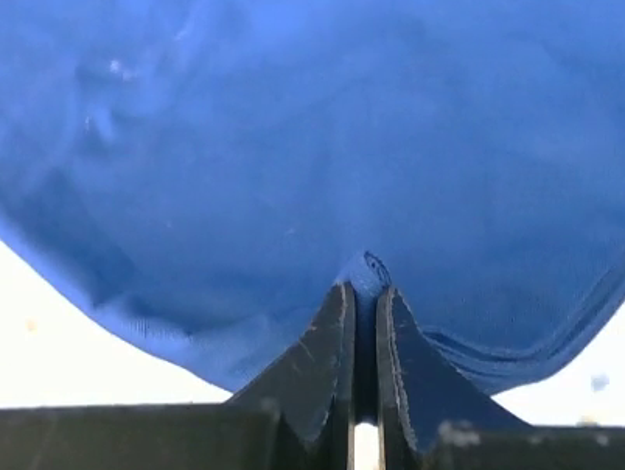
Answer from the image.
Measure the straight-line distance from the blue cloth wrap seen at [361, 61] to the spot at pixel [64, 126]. approximately 16.7 centimetres
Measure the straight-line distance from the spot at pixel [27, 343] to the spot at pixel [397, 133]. approximately 34.9 centimetres
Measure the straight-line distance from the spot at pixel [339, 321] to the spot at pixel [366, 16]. approximately 20.7 centimetres
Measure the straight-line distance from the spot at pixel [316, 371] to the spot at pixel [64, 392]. approximately 43.4 centimetres
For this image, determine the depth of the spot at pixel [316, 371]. approximately 9.1 centimetres
